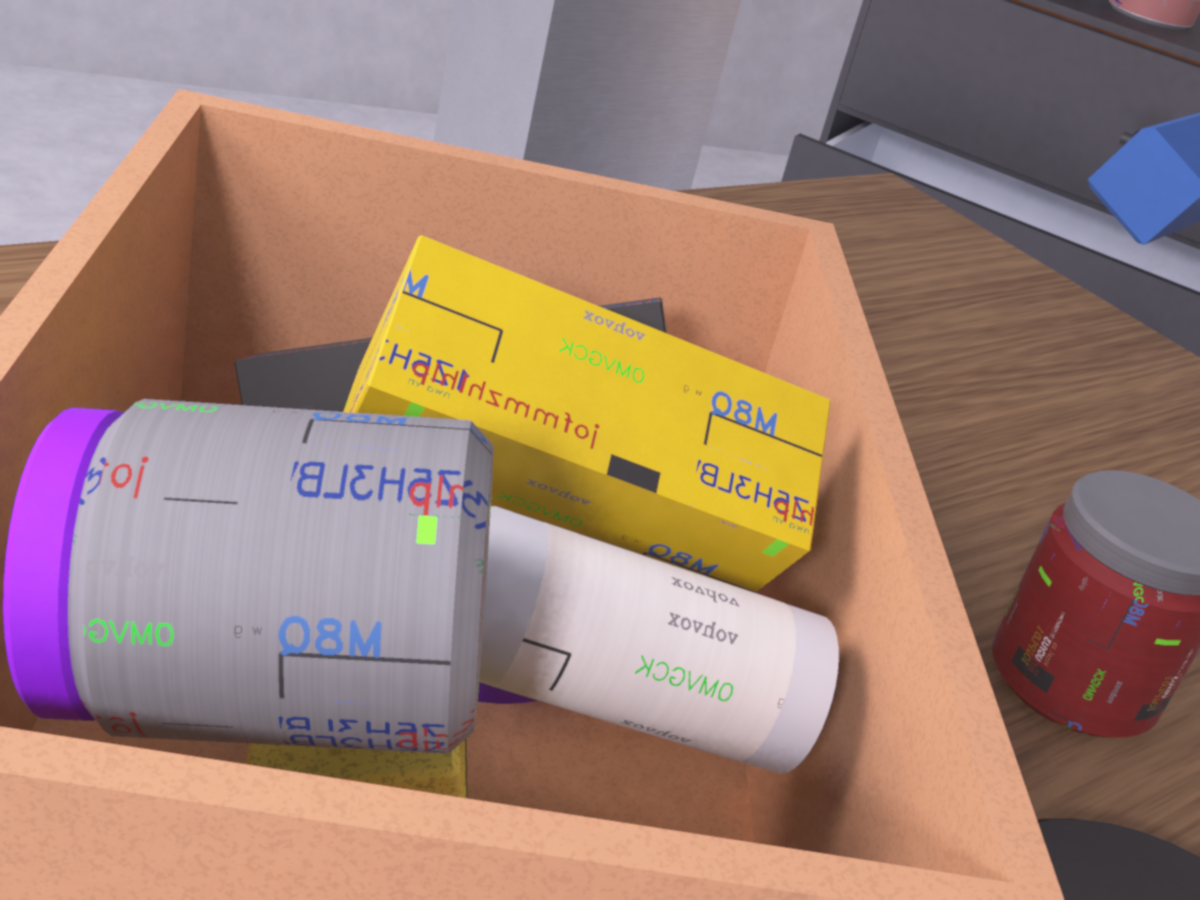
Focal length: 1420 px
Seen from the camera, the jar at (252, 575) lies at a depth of 33 cm.
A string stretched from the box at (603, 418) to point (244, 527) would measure 16 cm.
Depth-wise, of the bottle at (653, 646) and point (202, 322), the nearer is the bottle at (653, 646).
